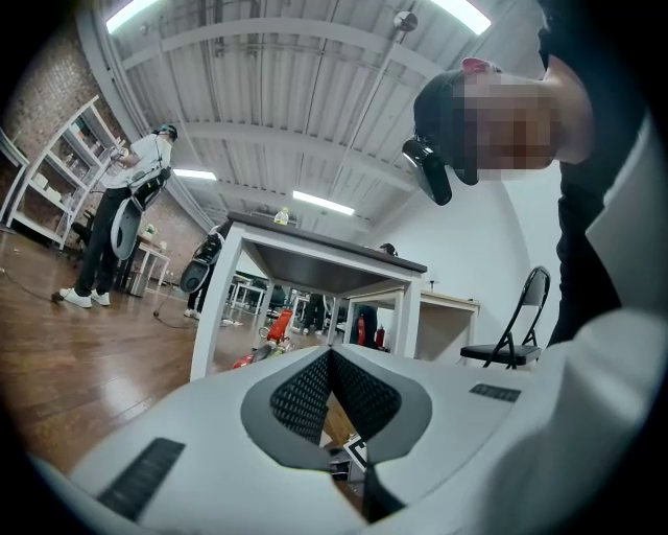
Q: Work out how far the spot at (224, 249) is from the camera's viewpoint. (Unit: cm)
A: ~48.3 cm
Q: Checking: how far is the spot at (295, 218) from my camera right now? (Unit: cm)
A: ~479.1 cm
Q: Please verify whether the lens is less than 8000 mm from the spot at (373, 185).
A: yep
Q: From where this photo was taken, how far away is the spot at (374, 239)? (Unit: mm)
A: ~4024 mm
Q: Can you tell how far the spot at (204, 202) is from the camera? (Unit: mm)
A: ~4361 mm
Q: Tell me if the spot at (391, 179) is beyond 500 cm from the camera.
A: nope
